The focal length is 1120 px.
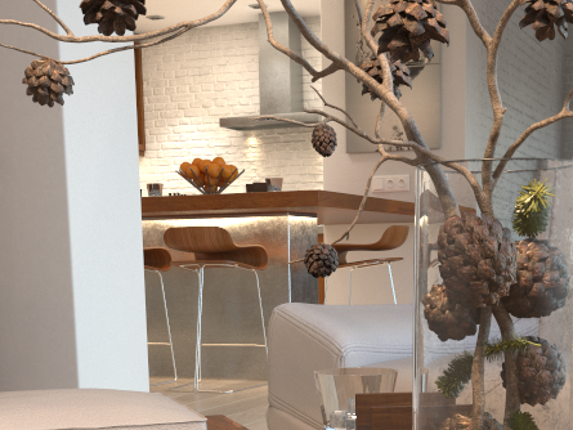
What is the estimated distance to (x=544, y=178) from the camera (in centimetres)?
76

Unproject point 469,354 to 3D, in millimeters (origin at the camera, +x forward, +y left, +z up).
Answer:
(758, -124, -93)

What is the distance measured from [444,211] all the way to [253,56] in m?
10.5

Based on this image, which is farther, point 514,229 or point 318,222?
point 318,222

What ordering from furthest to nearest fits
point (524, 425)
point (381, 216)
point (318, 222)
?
point (318, 222)
point (381, 216)
point (524, 425)

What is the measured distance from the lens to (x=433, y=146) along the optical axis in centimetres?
758

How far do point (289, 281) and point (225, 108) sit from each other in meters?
5.78

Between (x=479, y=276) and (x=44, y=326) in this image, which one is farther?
(x=44, y=326)

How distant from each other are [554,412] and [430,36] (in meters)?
0.27

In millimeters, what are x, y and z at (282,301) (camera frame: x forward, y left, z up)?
(5726, 20, -434)

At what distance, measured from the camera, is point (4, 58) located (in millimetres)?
3856

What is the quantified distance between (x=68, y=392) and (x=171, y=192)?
1000 cm

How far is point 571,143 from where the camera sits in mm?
10543

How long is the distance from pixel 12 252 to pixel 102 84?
2.10 feet

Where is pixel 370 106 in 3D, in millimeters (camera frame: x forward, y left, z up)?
(7773, -557, 695)

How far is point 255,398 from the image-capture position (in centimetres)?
499

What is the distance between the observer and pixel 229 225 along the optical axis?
5856 mm

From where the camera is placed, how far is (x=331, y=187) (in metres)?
7.89

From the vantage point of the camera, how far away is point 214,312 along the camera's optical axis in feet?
19.3

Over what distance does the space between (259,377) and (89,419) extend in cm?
440

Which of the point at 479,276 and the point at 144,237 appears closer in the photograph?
the point at 479,276

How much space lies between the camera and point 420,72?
7637mm

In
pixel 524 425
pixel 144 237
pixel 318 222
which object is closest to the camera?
pixel 524 425
